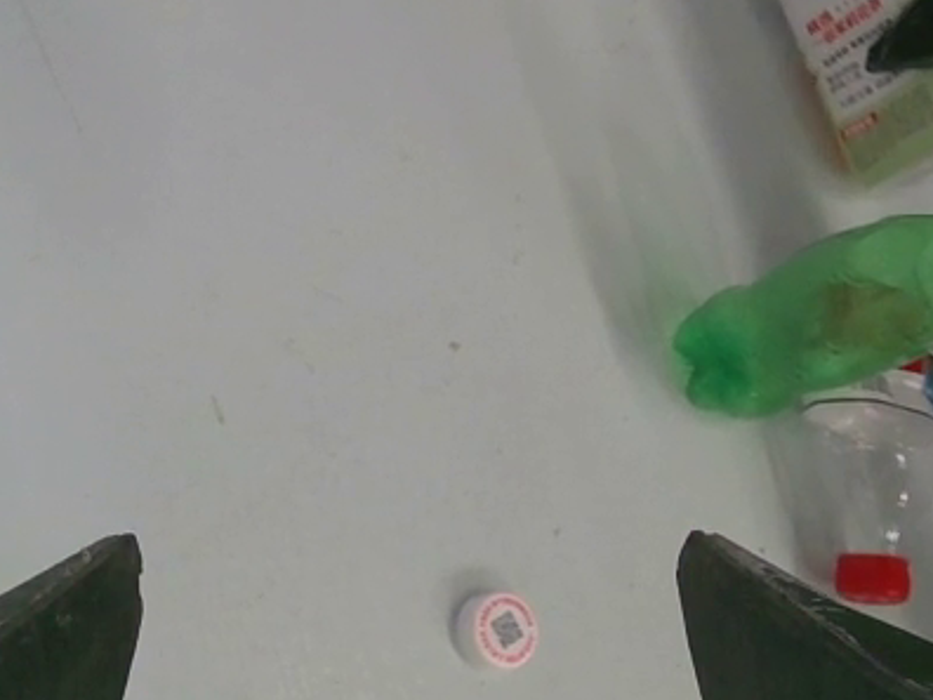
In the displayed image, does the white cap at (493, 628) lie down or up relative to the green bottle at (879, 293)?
Down.
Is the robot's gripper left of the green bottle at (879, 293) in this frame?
Yes.
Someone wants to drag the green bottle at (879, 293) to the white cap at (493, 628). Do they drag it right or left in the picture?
Left.
